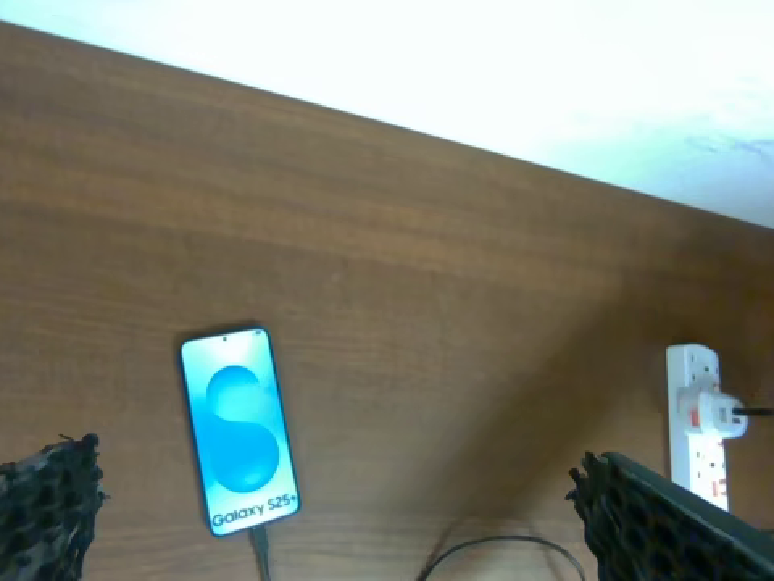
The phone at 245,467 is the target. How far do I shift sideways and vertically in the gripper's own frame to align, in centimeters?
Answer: Left: 8.5 cm and down: 24.3 cm
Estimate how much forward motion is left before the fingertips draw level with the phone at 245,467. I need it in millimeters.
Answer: 249 mm
